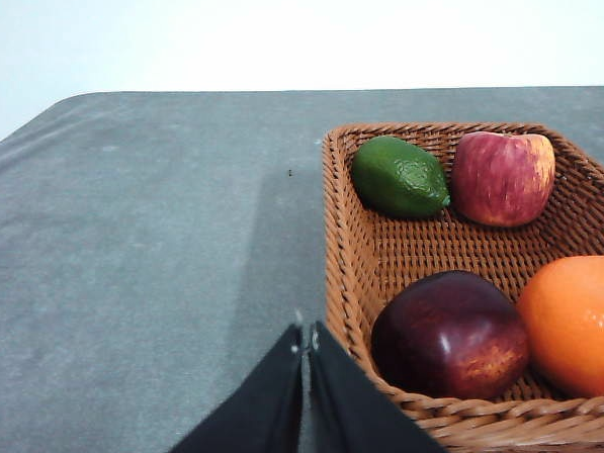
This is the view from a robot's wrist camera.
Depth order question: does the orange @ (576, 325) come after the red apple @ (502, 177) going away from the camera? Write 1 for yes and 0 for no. 0
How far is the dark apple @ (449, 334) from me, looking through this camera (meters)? Approx. 0.192 meters
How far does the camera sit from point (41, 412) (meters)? Approx. 0.241 meters
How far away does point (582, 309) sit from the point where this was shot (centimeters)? Approx. 20.1 centimeters
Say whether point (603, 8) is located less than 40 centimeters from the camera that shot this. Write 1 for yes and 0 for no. 0
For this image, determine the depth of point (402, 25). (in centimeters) Approx. 66.0 centimeters
